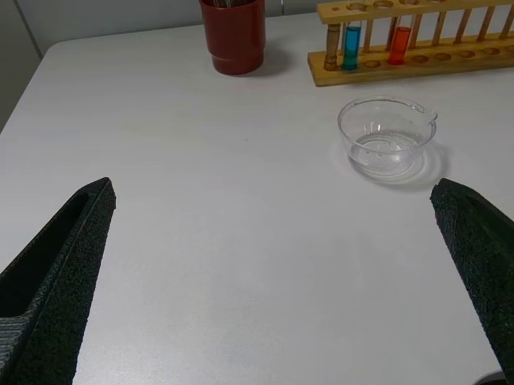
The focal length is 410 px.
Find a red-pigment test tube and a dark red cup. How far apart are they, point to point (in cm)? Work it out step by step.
Red-pigment test tube: pixel (402, 32), depth ≈ 47.4 cm
Dark red cup: pixel (234, 24), depth ≈ 48.5 cm
Difference in the image plane ≈ 19.4 cm
Depth difference = 48.5 - 47.4 = 1.1 cm
Distance = sqrt(difference in the image plane^2 + depth difference^2) = sqrt(19.4^2 + 1.1^2) = 19.4 cm
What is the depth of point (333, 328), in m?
0.289
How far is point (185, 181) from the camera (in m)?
0.409
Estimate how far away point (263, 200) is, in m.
0.381
